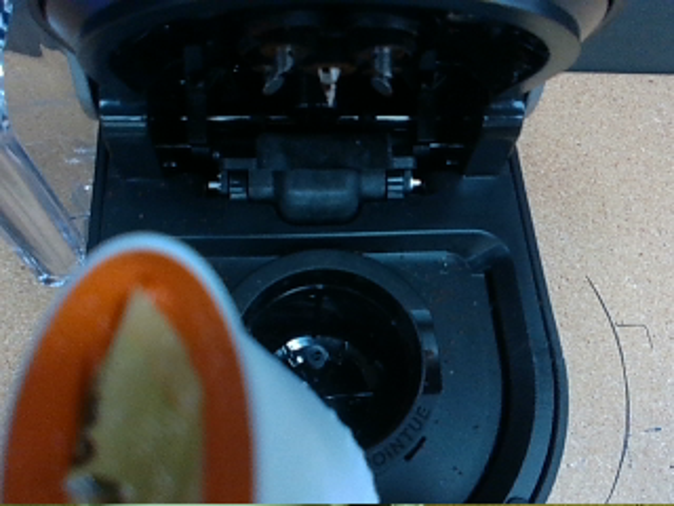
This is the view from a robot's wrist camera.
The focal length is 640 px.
1. Quick one: how much further out is the spot at pixel (616, 431) than the spot at pixel (447, 475)? No need to be exact.
27 cm.
2. What's the depth to the spot at pixel (533, 247)? No need to be exact.
18 cm.
3. What's the length of the vector from the spot at pixel (616, 431) to the spot at pixel (449, 207)? No need to be exact.
32 cm.
4. Distance of the spot at pixel (483, 260) from the lens? No need to be exact.
18 cm.
5. From where this photo was taken, how far away is the spot at pixel (415, 243)? No need to be exact.
18 cm.
6. Work out how far the spot at pixel (182, 152) is from the camera's viewpoint. No need to be exact.
18 cm.
